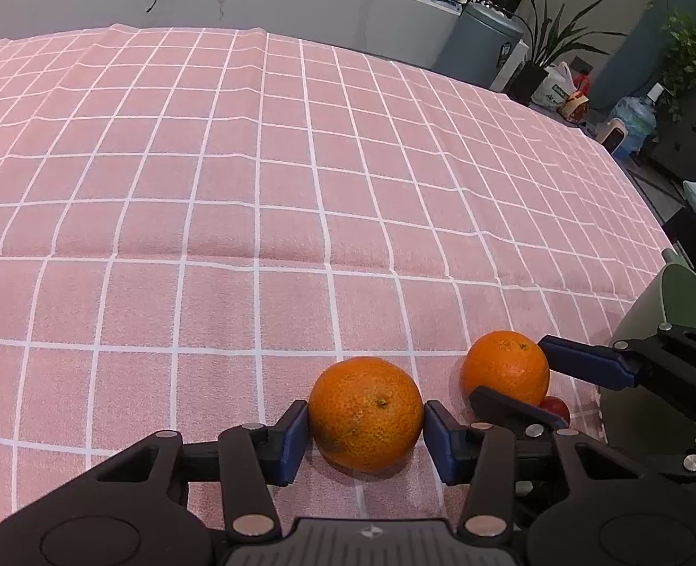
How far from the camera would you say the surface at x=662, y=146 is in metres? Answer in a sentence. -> In camera coordinates, the surface at x=662, y=146 has a depth of 1.919 m.
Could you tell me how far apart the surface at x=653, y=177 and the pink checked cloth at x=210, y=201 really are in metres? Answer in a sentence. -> The actual distance between the surface at x=653, y=177 and the pink checked cloth at x=210, y=201 is close to 2.983 m.
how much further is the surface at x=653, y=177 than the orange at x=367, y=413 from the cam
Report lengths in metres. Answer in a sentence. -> Relative to the orange at x=367, y=413, the surface at x=653, y=177 is further back by 1.961 m.
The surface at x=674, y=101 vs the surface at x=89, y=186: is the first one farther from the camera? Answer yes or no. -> Yes
